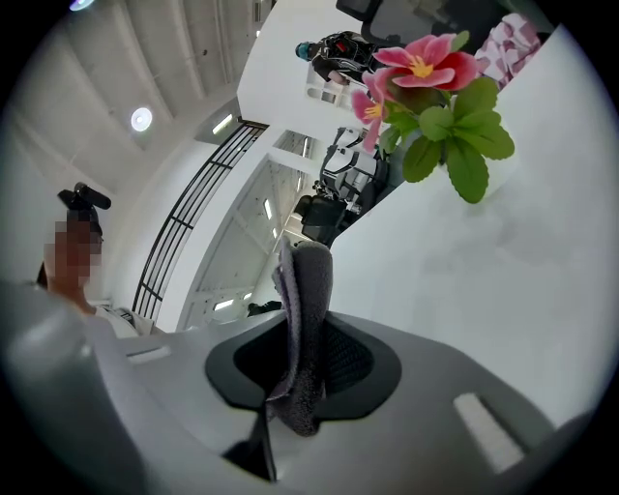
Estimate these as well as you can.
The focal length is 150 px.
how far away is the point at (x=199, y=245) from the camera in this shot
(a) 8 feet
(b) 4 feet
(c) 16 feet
a
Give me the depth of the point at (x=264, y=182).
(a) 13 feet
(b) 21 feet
a
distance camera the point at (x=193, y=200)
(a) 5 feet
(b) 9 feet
b
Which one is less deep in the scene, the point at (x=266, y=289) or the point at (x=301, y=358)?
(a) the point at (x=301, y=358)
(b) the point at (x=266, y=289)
a
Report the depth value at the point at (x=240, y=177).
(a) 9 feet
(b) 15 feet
a
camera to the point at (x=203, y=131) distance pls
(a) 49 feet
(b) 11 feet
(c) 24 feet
b
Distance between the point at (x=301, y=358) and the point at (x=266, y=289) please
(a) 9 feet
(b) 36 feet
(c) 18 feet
c
